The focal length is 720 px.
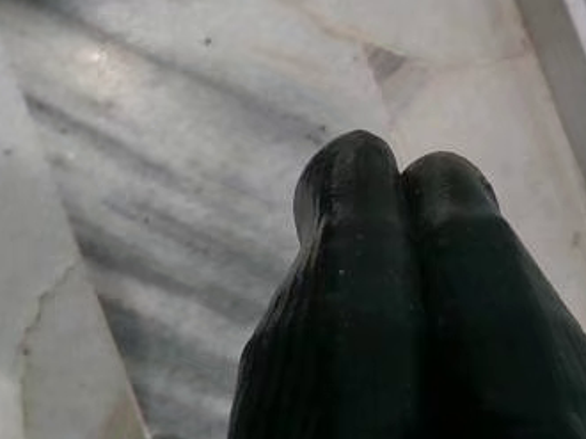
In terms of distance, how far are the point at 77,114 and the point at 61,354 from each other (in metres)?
0.208

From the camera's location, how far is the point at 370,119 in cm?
67.7

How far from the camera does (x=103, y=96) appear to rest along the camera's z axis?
64.8 cm

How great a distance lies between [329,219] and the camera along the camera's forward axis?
0.074 metres

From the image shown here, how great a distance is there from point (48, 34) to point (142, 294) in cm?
24.7

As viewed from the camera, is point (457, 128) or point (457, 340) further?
point (457, 128)

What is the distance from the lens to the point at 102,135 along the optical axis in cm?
64.8

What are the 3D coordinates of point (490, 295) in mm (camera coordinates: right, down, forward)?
(18, 7, 64)

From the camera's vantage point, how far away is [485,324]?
2.45 inches

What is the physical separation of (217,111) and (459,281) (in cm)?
61.0

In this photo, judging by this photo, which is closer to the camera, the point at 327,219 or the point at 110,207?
the point at 327,219

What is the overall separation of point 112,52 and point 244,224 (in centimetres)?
19.7

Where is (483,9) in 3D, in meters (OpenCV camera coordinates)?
(0.189, -0.207, 0.689)

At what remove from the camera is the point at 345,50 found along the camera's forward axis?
0.674m

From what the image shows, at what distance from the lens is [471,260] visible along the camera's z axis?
6.8 cm

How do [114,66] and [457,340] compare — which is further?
[114,66]

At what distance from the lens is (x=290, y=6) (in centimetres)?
66.9

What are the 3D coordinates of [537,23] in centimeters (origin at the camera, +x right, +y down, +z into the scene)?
(23.7, -18.9, 67.2)

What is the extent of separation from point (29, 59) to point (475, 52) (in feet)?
1.366

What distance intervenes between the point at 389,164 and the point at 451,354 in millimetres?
35

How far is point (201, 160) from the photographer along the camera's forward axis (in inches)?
25.96
